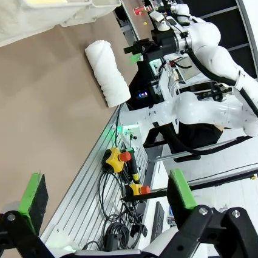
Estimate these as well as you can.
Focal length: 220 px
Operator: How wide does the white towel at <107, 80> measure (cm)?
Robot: Roughly 7.3 cm.
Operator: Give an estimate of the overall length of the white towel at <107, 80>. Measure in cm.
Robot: Roughly 20.5 cm.
